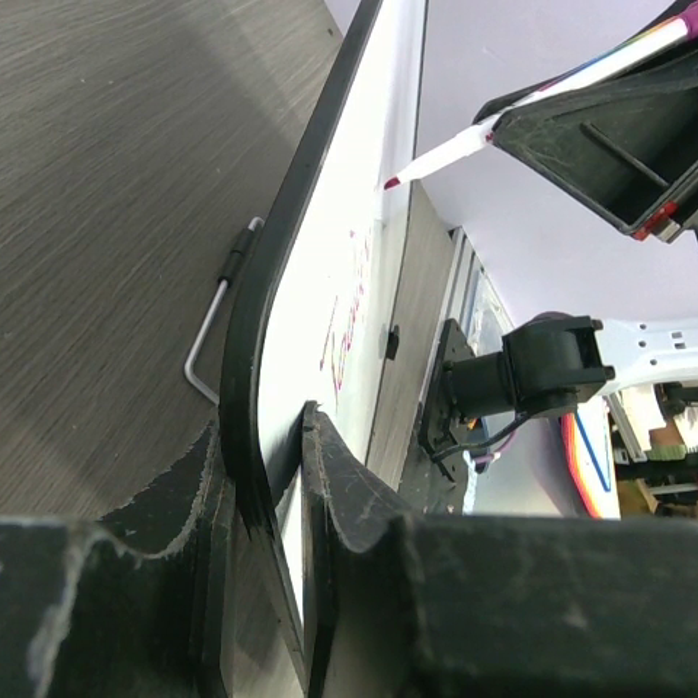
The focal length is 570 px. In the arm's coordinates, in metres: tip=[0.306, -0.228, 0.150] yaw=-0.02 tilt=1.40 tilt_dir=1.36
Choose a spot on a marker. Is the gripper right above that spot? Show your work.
Marker: pixel (592, 71)
Going straight down, the gripper lands at: (16, 495)
Offset right in the picture ≈ 0.100 m
Offset up in the picture ≈ 0.153 m
Picture right, in the arm's axes = (cos(yaw), sin(yaw)) = (cos(-0.02), sin(-0.02)) = (1.000, -0.020)
Picture up, in the arm's axes = (-sin(yaw), cos(yaw)) = (0.020, 1.000)
Move = offset right × picture right + offset up × picture up = 0.100 × (1.000, -0.020) + 0.153 × (0.020, 1.000) = (0.103, 0.151) m
Target = tip + move = (0.306, -0.228) + (0.103, 0.151) = (0.409, -0.077) m
Length of the move = √(0.103² + 0.151²) = 0.183 m
Lined up (within 0.02 m)? 0.183 ≥ 0.02, so no
